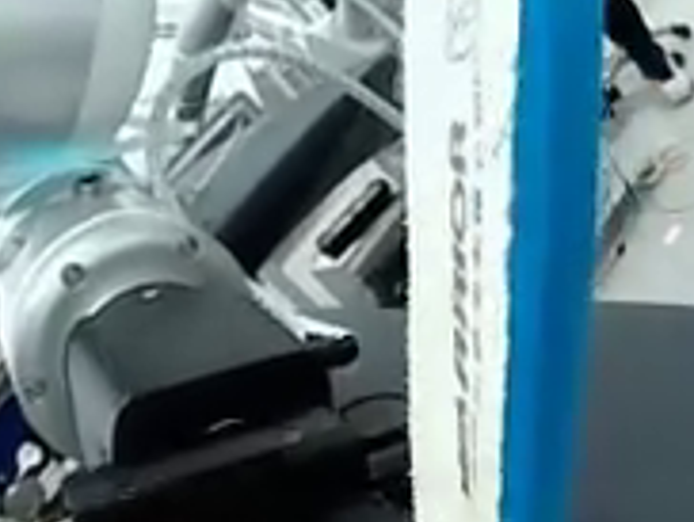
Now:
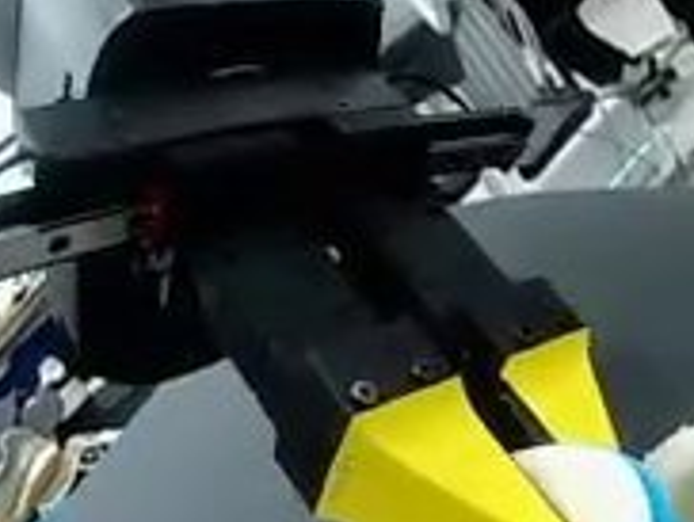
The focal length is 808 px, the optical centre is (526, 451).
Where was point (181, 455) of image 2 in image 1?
out of view
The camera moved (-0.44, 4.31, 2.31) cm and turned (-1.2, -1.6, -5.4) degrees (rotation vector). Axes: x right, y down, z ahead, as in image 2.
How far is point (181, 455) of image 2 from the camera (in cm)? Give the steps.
In image 1: out of view, so can't triangulate
Depth ~ 45.3 cm
